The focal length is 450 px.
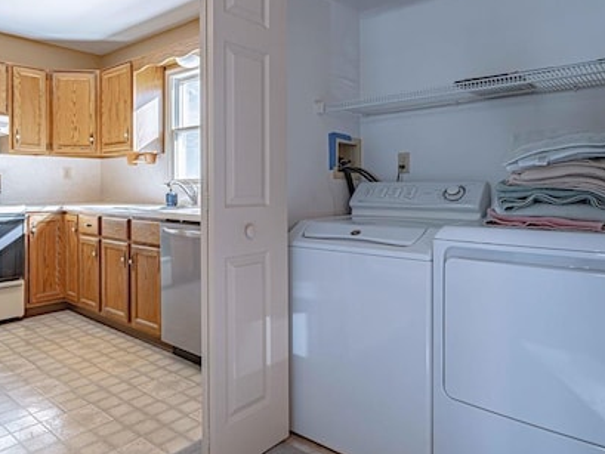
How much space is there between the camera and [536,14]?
182 centimetres

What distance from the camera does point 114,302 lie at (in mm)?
3368

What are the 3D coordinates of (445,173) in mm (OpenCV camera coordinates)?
(694, -259, 2114)

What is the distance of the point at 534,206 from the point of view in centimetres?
146

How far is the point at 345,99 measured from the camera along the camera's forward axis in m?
2.28

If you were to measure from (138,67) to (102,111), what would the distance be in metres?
0.63

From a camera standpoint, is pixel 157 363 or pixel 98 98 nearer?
pixel 157 363

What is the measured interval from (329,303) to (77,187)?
3.75 meters

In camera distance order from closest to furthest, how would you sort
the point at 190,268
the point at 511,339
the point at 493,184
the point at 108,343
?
the point at 511,339, the point at 493,184, the point at 190,268, the point at 108,343

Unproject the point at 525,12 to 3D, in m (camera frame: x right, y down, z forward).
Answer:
(0.96, -0.93, 1.84)

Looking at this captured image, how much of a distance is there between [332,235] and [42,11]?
10.6ft

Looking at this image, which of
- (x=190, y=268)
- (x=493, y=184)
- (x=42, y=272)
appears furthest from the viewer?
(x=42, y=272)

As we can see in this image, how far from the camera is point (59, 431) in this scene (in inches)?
80.6

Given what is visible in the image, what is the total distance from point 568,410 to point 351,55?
1.85m

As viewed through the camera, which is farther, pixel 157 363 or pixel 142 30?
pixel 142 30

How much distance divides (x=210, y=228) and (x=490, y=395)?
1070 millimetres

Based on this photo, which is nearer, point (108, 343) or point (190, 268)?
point (190, 268)

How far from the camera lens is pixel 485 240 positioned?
1.39 m

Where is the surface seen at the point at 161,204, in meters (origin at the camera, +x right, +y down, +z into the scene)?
(-1.24, -0.20, 3.99)

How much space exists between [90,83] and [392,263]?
12.3ft

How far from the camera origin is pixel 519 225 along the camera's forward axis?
4.77 ft

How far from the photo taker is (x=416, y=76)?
2.19 metres

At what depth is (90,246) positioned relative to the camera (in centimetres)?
359
